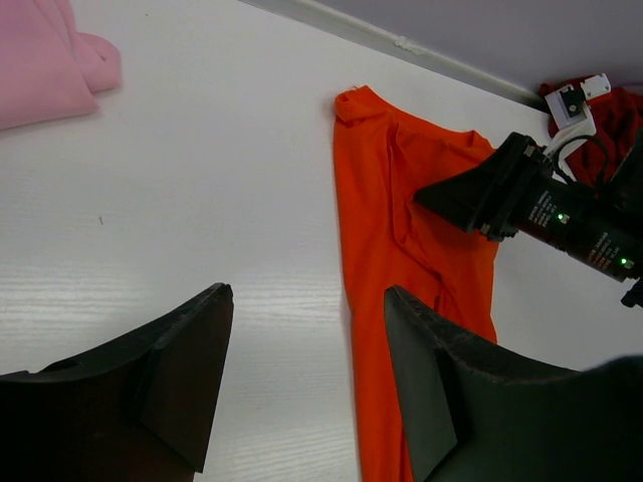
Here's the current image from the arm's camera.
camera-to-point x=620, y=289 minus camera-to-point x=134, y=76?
28.8 cm.
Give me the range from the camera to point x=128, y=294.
30.4 cm.
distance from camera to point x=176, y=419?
9.4 cm.
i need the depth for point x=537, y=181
35.5 cm.
